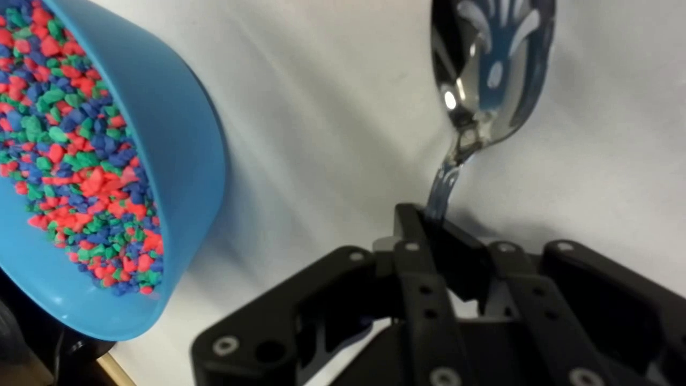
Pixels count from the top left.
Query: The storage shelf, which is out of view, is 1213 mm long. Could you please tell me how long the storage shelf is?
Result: The storage shelf is 1213 mm long.
Query: nearer the camera? the blue bowl located at (x=188, y=139) or the shiny metal spoon located at (x=522, y=102)
Result: The shiny metal spoon
Query: Where along the depth axis is the spot at pixel (x=174, y=261), counting from the camera?
Result: 15.3 centimetres
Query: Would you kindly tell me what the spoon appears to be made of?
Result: Shiny metal
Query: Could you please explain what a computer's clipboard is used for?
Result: It temporarily holds copied or cut data so that it can be pasted elsewhere.
Query: How far from the camera would you say the spot at pixel (x=183, y=19) is?
Result: 18.6 centimetres
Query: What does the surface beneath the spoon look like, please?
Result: A plain, whitish surface
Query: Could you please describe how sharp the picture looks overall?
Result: Slightly soft and blurry
Query: Is it the case that the spot at pixel (x=391, y=69) lies farther from the camera than the spot at pixel (x=471, y=353)? Write 1 for yes and 0 for no.
Result: 1
